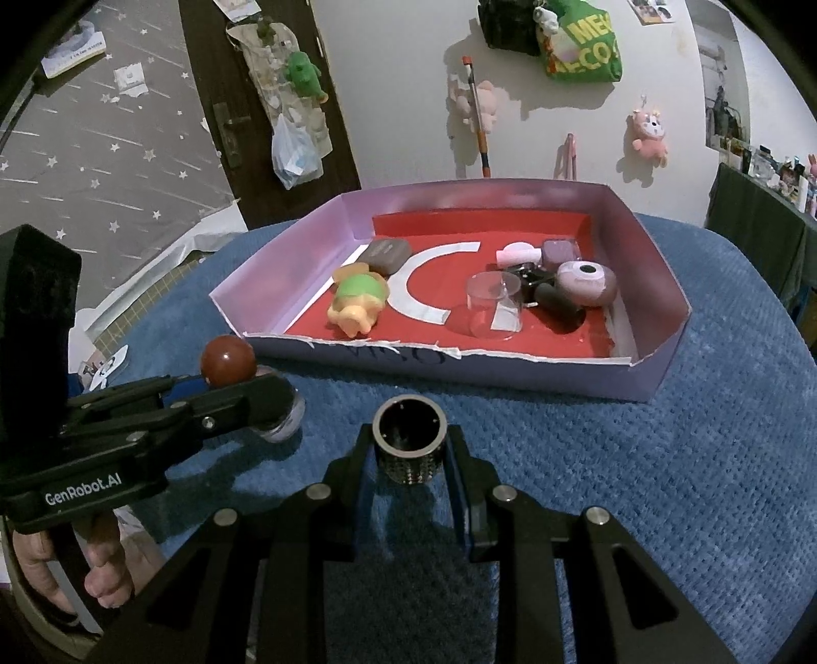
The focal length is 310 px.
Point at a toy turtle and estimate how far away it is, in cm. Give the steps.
Position in the image: (361, 293)
Opposite edges: (337, 325), (371, 272)
Apparent size = √((371 - 337)² + (325 - 272)²) = 63 px
Real size ≈ 4.9 cm
Distance from the camera = focal length · real size / apparent size = 310 · 4.9 / 63 = 24.1 cm
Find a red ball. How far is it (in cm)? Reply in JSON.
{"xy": [228, 358], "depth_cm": 11.5}
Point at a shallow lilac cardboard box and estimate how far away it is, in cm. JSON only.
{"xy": [262, 298], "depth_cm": 26.8}
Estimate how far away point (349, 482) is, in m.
0.084
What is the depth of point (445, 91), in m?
1.010
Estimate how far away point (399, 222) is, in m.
0.352
